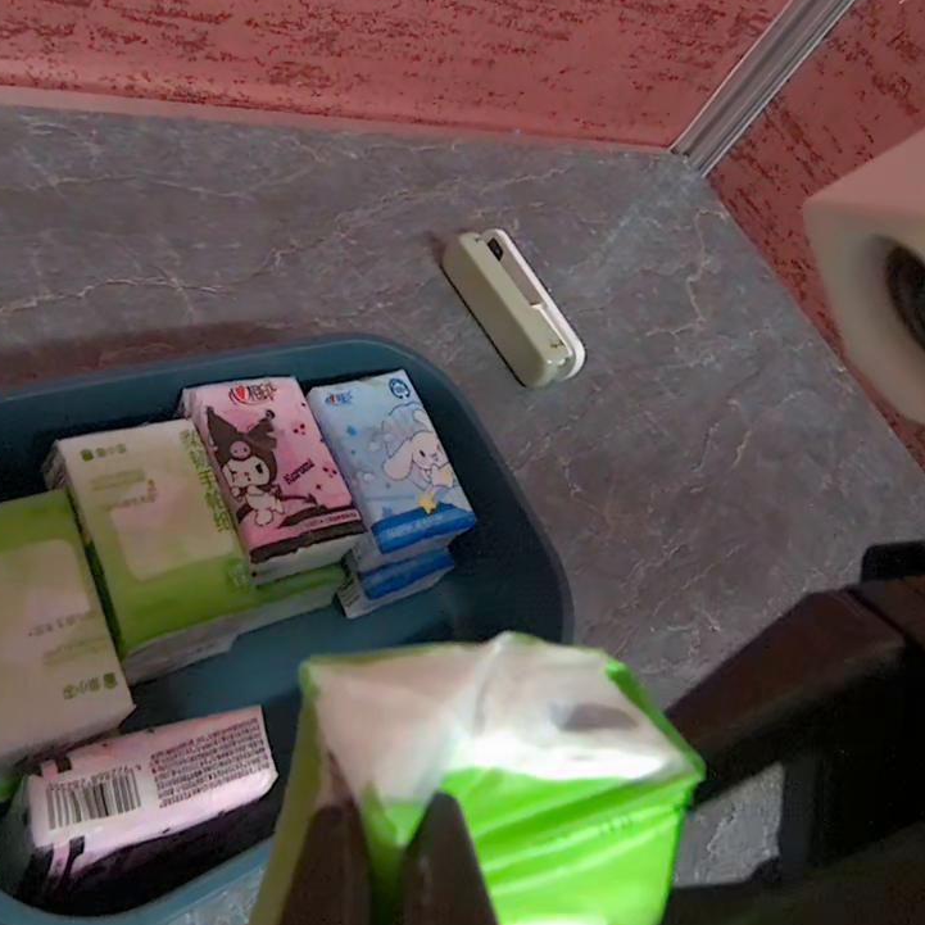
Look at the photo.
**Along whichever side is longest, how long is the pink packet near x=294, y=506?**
Approx. 76 millimeters

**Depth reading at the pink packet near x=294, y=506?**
Approx. 333 millimeters

